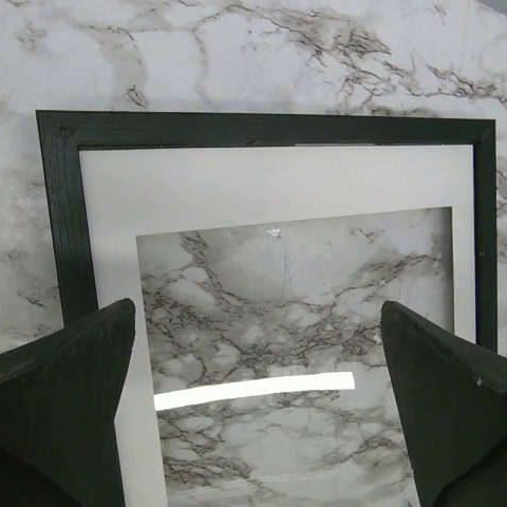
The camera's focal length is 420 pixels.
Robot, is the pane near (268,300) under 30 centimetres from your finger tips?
Yes
